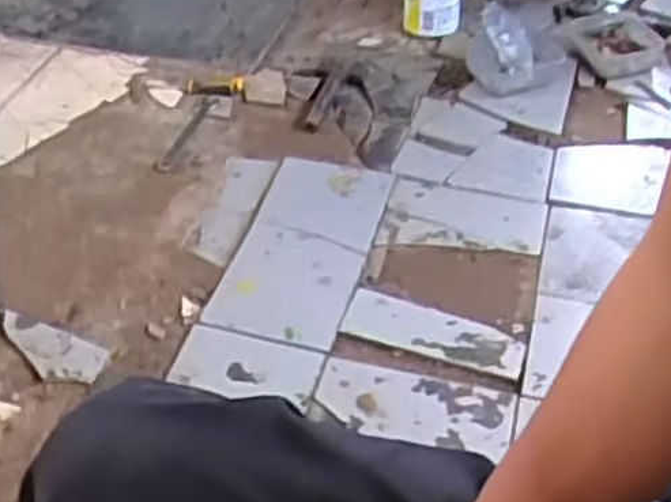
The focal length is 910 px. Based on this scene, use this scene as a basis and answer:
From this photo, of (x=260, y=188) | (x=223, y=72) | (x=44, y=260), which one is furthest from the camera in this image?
(x=223, y=72)

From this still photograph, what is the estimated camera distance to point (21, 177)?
1472mm

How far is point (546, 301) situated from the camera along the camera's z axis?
1290 mm

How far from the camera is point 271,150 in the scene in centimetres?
158.0

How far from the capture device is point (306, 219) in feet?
4.613

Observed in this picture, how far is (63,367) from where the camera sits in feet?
3.876

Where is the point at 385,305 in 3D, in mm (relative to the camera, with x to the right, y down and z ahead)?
(70, 76, 1267)

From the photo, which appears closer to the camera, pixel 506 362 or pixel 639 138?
pixel 506 362

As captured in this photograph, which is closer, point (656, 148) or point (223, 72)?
point (656, 148)

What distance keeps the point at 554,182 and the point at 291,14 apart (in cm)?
76.4

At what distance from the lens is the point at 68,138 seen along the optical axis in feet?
5.221

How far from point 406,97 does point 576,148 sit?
1.043ft

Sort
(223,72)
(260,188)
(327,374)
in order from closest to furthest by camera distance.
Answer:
(327,374) < (260,188) < (223,72)

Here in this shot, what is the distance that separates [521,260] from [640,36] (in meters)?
0.663

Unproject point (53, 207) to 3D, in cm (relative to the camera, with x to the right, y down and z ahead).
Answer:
(-42.3, -6.6, 134.7)

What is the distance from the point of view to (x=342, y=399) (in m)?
1.156

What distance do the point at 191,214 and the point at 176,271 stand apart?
0.140 m

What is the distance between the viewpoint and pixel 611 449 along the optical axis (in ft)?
1.245

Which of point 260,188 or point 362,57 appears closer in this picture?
point 260,188

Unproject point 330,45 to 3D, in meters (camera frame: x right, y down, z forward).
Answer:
(-0.011, -0.403, 1.798)

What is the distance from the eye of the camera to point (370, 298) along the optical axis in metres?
1.274

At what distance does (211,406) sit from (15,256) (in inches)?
36.32

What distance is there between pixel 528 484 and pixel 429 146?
1.184 metres
